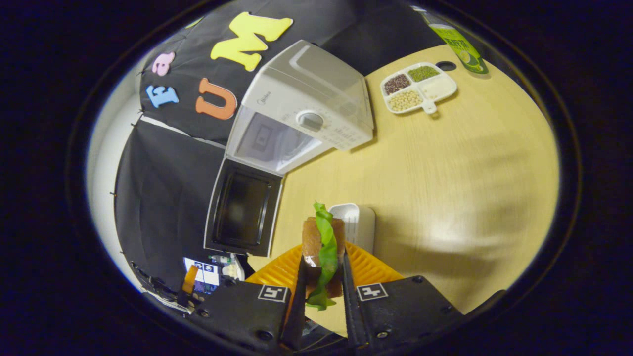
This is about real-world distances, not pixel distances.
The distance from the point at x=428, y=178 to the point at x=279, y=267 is 224 mm.
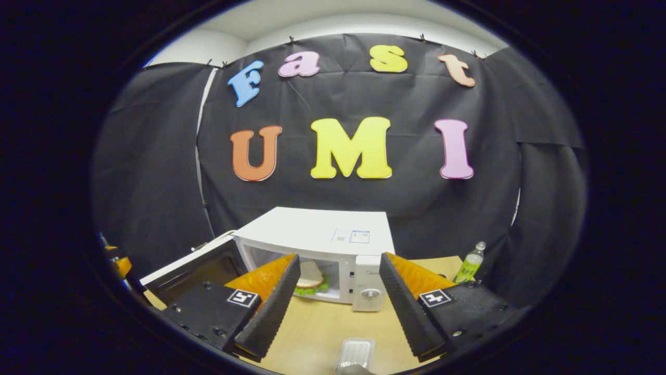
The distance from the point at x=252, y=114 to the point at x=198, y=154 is 531 mm.
